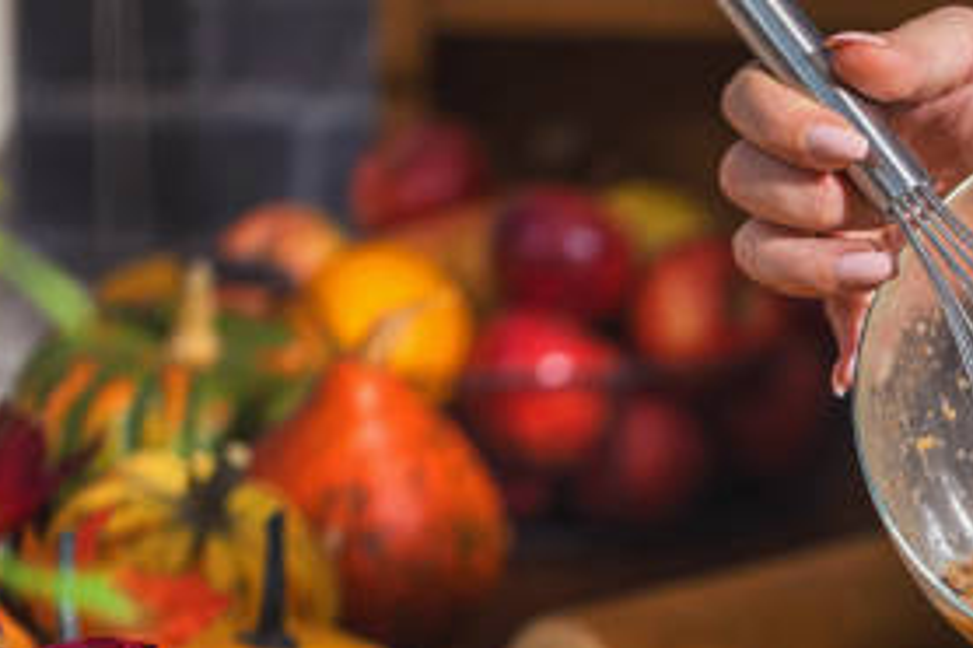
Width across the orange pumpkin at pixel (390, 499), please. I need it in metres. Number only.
0.11
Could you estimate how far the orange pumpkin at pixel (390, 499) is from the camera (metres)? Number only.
1.40
